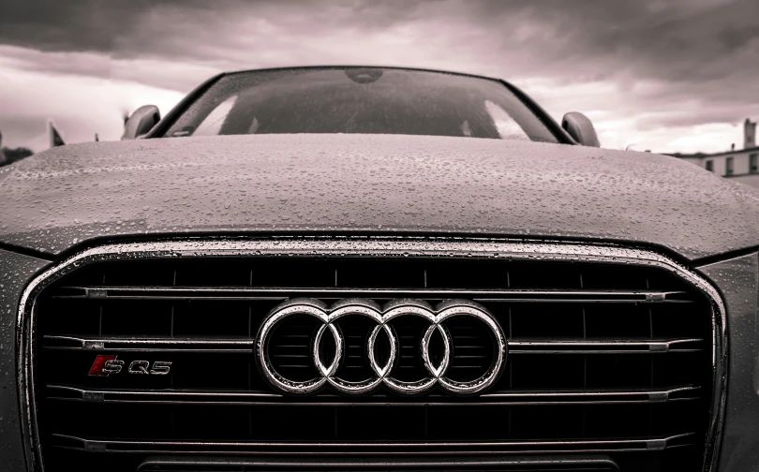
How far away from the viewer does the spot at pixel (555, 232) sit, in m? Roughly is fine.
Around 1.22 m.

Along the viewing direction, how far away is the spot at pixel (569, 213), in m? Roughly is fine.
Around 1.25 m.

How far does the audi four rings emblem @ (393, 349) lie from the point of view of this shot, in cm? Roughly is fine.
Around 117 cm.

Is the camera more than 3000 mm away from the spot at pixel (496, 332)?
No.

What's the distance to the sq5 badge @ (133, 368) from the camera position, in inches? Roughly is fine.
Around 47 in.

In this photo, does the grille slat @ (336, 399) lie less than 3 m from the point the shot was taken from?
Yes.

